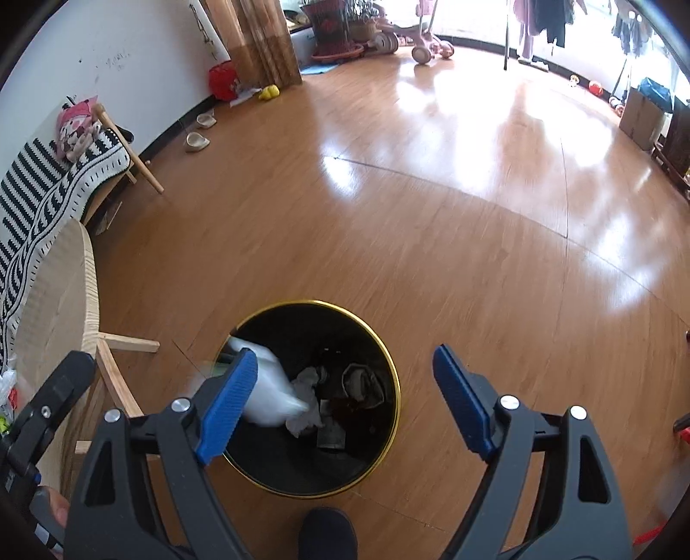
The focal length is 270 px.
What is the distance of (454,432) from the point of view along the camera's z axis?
1.407ft

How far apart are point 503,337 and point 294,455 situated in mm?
475

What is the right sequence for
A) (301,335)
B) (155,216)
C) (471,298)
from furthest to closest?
(155,216), (471,298), (301,335)

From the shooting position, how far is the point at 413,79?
118.0 cm

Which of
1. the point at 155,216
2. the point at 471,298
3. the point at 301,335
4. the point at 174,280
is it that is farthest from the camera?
the point at 155,216

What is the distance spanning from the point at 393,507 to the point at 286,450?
0.256 m

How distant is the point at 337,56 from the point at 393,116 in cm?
118.6

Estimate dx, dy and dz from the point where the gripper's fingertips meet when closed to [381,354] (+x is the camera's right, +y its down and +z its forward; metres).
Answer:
(0.037, 0.043, 0.156)

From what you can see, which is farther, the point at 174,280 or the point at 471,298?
the point at 174,280

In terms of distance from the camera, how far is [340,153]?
88.3 centimetres

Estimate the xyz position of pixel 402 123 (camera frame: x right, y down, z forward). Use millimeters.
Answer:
(231, -654, 927)

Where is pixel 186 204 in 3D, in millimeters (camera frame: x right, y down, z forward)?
(-690, -337, 953)

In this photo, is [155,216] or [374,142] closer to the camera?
[374,142]

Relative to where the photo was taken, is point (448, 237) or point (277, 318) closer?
point (277, 318)

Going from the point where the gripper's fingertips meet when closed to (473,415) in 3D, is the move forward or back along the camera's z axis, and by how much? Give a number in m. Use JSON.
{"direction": "back", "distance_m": 0.057}

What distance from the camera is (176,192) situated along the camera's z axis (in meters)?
1.030

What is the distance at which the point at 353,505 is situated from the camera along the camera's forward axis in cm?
39.0

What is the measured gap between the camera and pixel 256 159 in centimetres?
98.4

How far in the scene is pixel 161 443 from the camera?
0.166 ft

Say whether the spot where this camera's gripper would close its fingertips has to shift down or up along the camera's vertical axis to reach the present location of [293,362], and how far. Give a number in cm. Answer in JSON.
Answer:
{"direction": "down", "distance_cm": 11.0}

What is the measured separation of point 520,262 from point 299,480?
0.658 metres

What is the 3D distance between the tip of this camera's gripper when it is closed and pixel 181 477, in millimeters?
97

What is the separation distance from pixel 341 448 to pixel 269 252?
535 mm

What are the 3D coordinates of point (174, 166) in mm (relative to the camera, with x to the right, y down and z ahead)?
(-1005, -677, 1197)

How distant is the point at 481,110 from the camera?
3.030ft

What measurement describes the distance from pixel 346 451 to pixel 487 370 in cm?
32.3

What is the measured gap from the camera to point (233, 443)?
27.6cm
